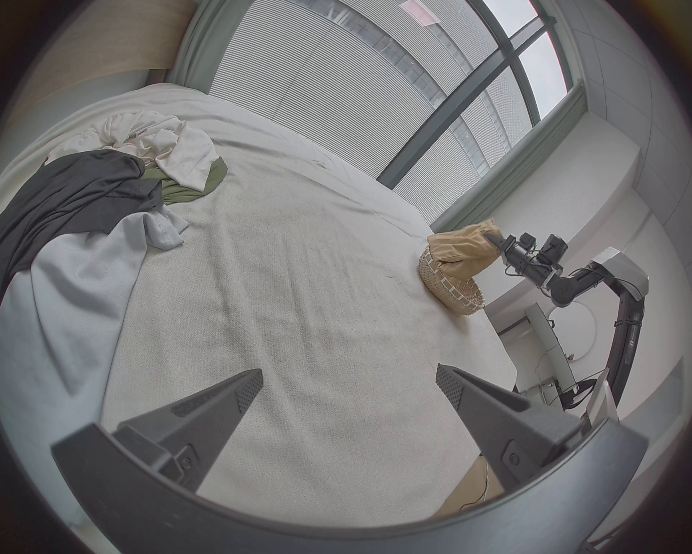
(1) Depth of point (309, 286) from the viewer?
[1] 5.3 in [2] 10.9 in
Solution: 2
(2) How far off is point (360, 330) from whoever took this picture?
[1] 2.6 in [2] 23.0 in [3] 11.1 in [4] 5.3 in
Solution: 3
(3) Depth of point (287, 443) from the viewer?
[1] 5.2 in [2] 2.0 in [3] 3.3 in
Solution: 1
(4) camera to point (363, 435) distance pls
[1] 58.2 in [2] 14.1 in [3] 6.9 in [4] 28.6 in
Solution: 3
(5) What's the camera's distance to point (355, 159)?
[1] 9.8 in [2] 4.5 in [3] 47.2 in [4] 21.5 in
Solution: 3
